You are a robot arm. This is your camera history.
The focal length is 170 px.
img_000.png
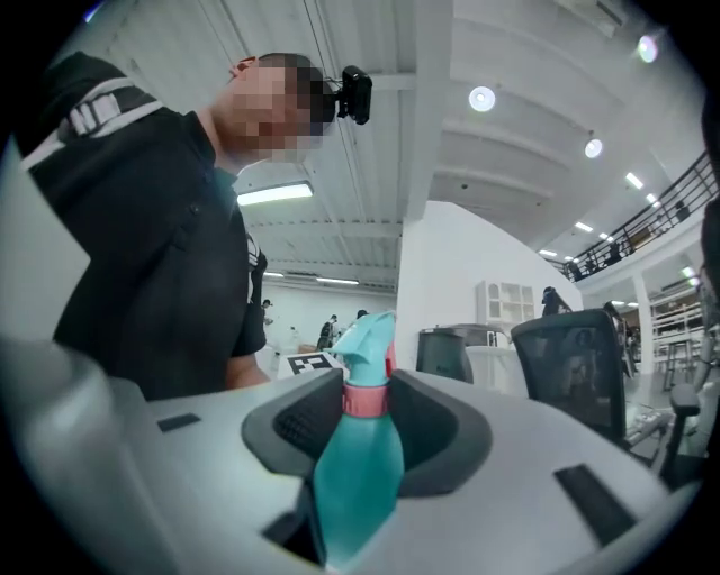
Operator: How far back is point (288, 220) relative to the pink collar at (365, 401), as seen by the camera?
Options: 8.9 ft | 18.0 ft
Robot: 8.9 ft
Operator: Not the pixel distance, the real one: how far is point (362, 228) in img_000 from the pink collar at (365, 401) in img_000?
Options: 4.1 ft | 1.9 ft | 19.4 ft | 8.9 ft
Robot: 8.9 ft
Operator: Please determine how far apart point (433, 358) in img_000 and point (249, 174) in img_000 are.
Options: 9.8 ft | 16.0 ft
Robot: 9.8 ft
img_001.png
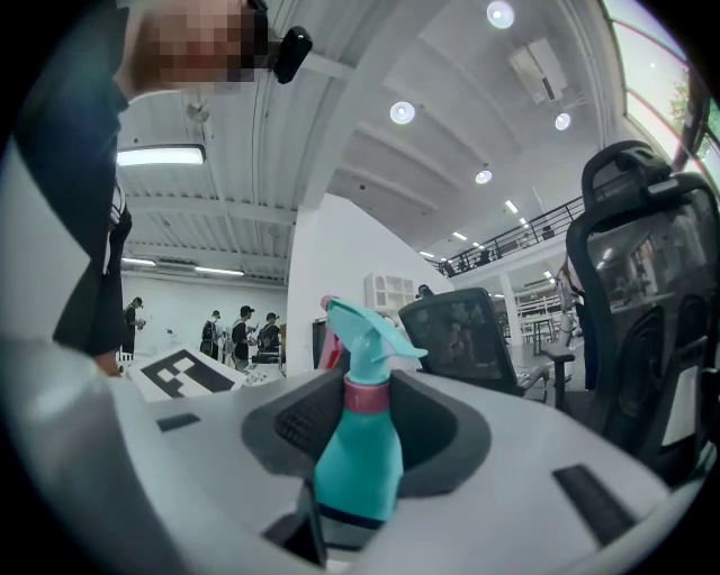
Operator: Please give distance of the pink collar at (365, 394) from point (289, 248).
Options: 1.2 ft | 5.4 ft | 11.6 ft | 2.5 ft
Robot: 11.6 ft
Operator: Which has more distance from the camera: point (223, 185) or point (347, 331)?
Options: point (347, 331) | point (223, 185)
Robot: point (223, 185)
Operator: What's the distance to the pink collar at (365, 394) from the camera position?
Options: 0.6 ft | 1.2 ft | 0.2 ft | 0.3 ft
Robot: 0.3 ft
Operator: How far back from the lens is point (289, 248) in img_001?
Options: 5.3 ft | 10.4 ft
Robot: 10.4 ft
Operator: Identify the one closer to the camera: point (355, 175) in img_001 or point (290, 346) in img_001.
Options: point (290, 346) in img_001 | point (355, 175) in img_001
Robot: point (290, 346) in img_001
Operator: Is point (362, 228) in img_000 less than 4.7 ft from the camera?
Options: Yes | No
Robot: No
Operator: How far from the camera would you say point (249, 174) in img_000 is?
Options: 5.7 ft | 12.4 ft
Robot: 5.7 ft
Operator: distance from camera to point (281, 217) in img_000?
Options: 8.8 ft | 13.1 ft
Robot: 8.8 ft
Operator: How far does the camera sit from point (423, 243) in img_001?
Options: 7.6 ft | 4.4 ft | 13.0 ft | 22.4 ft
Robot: 22.4 ft
